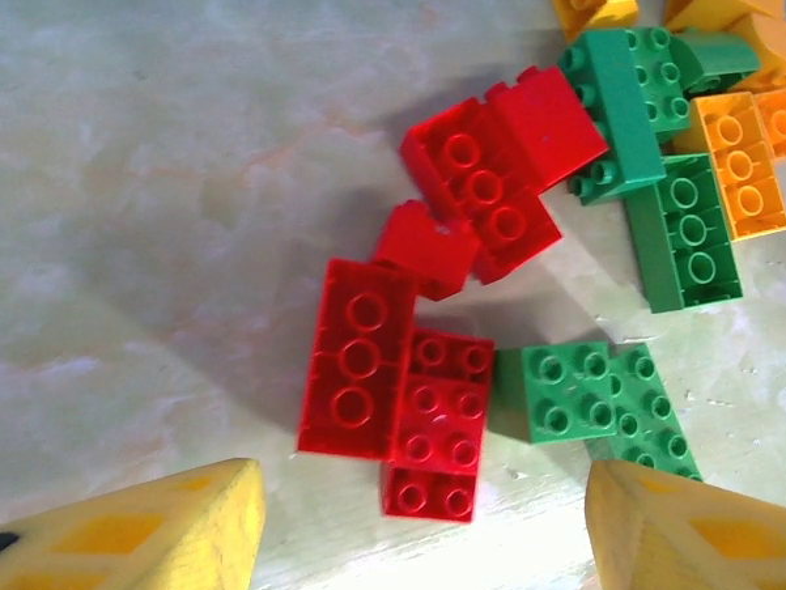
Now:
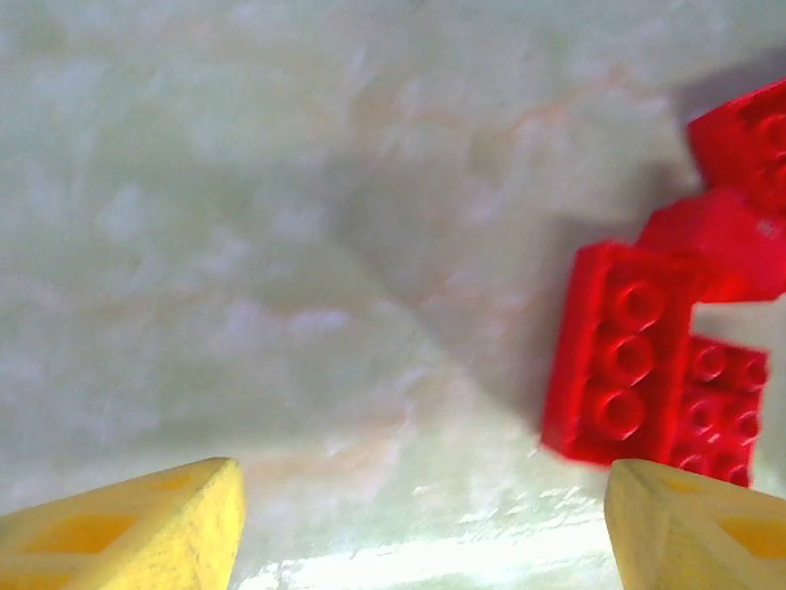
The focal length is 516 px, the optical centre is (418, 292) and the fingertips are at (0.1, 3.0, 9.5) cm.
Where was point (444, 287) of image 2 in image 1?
[191, 321]
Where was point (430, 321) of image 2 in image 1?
[181, 352]
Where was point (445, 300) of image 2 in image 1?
[192, 332]
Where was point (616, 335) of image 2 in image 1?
[344, 340]
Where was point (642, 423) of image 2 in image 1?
[372, 413]
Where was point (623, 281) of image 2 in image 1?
[349, 293]
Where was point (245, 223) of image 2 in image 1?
out of view
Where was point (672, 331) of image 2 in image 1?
[395, 330]
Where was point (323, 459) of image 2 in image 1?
[86, 494]
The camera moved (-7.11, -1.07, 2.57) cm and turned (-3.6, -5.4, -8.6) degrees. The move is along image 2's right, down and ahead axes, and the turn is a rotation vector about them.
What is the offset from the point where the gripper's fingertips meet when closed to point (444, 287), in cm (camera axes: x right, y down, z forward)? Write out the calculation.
In image 1: (191, 321)
Lens distortion: small
Corrected for the turn = (191, 321) rotated by (3.6, 5.4, 8.6) degrees = (247, 259)
Disparity in x = 247 - 444 = -197 px
Pixels from centre = 247 - 418 = -171 px
Depth = (focal length * move right - pixels from centre * move ahead) / disparity = (516 * (-7.11) - (-171) * 2.57) / (-197) = (-3668.76 - (-439.47)) / (-197) = -3229.29 / (-197) = 16.4 cm
Right of the camera = (x - centre x) * depth / focal length = (444 - 418) * 16.4 / 516 = 0.8 cm
Down from the camera = (y - centre y) * depth / focal length = (287 - 292) * 16.4 / 516 = -0.2 cm
From the fingertips = (right, down, depth) - fingertips = (0.8, -0.2, 16.4) - (0.1, 3.0, 9.5) = (0.7, -3.2, 6.9) cm
Is that point where the fingertips would close? no
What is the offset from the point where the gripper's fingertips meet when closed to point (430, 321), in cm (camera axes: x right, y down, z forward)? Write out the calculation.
In image 1: (181, 352)
Lens distortion: small
Corrected for the turn = (181, 352) rotated by (3.6, 5.4, 8.6) degrees = (235, 287)
Disparity in x = 235 - 430 = -195 px
Pixels from centre = 235 - 418 = -183 px
Depth = (focal length * move right - pixels from centre * move ahead) / disparity = (516 * (-7.11) - (-183) * 2.57) / (-195) = (-3668.76 - (-470.31)) / (-195) = -3198.45 / (-195) = 16.4 cm
Right of the camera = (x - centre x) * depth / focal length = (430 - 418) * 16.4 / 516 = 0.4 cm
Down from the camera = (y - centre y) * depth / focal length = (321 - 292) * 16.4 / 516 = 0.9 cm
From the fingertips = (right, down, depth) - fingertips = (0.4, 0.9, 16.4) - (0.1, 3.0, 9.5) = (0.3, -2.1, 6.9) cm
Is that point where the fingertips would close? no
